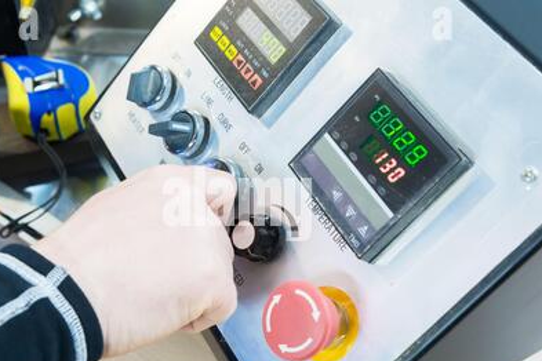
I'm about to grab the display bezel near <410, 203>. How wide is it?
Approx. 3.8 inches.

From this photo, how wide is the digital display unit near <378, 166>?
Approx. 3.8 inches.

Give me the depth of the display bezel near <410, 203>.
Approx. 23.0 inches.

